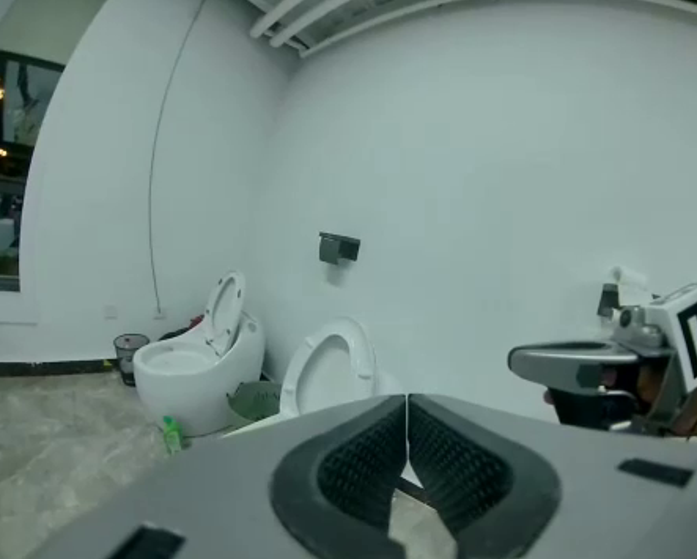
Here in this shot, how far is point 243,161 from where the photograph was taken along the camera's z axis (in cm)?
169.2

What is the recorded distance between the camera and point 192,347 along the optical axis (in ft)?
4.10

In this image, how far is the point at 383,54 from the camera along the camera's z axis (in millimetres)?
1073

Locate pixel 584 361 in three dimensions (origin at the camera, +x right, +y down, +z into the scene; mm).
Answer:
(162, 61, 112)

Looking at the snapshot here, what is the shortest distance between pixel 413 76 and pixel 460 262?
38.52 inches

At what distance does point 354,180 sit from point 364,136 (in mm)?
248

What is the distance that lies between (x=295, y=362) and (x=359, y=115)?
124.7 cm

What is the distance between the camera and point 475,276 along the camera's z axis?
0.74 meters

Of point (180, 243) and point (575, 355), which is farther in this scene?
point (180, 243)

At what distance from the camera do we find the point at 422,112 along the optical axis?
0.89 meters

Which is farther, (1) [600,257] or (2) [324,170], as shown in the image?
(2) [324,170]

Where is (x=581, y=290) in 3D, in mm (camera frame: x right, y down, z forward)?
(692, 39, 503)

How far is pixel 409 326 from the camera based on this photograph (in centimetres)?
90.7

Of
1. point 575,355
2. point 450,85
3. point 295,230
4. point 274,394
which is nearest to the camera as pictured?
point 575,355

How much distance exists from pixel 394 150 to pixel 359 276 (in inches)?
23.72

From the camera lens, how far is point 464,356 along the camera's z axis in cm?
75.4

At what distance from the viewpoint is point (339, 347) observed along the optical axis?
769 mm

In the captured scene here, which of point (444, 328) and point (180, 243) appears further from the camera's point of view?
point (180, 243)

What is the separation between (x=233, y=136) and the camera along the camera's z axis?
158.8 cm

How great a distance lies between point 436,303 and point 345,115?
1.16 m

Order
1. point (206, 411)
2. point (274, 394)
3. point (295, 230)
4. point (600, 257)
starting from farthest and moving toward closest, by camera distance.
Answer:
1. point (295, 230)
2. point (274, 394)
3. point (206, 411)
4. point (600, 257)

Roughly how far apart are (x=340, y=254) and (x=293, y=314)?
21.65 inches

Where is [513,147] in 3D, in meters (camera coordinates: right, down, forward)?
(0.567, -0.481, 0.642)
